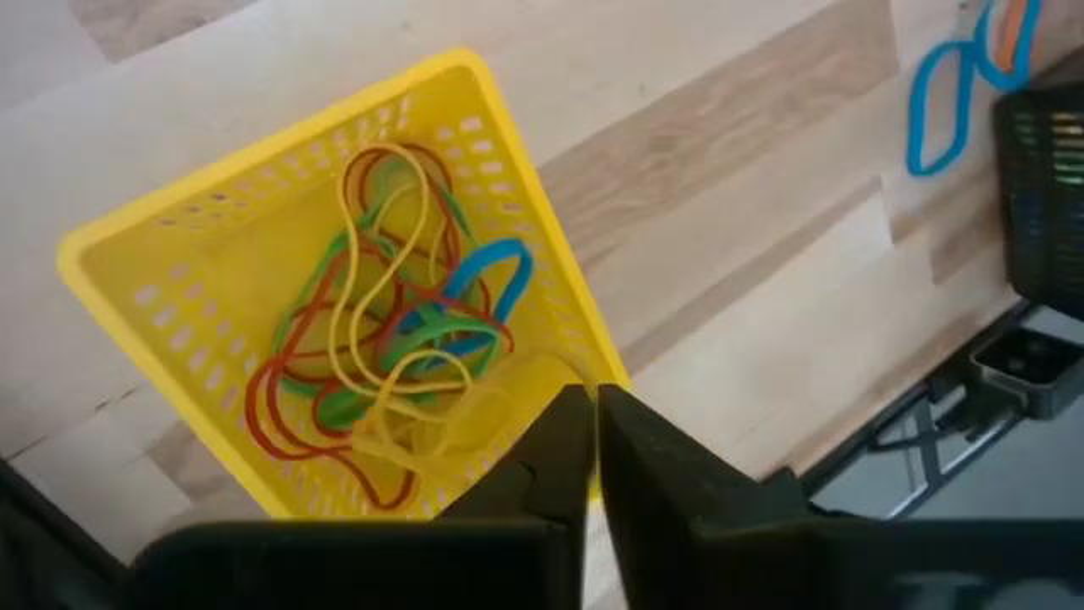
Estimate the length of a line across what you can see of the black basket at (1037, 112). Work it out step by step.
True span ~ 13.1 cm
Edge pixels: (1039, 77), (1039, 302)
Apparent span = 302 - 77 = 225 px
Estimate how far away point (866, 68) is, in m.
0.27
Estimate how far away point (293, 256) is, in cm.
18.8
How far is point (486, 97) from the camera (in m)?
0.15
